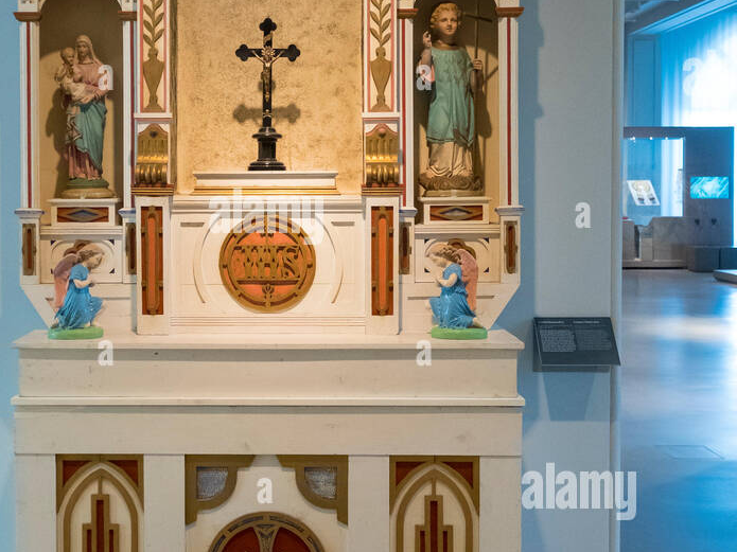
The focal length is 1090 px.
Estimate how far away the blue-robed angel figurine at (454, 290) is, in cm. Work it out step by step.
Edge pixels: (452, 242), (460, 339)
Real size ≈ 28.5 cm
Size in pixels = sqrt((460 - 452)^2 + (339 - 242)^2) = 97 px
Depth = focal length * real size / size in pixels = 1090 * 28.5 / 97 = 320.3 cm
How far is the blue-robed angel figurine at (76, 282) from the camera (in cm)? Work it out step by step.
Edge pixels: (78, 243), (76, 330)
Real size ≈ 26.1 cm
Size in pixels = sqrt((78 - 76)^2 + (330 - 243)^2) = 87 px
Depth = focal length * real size / size in pixels = 1090 * 26.1 / 87 = 327.0 cm
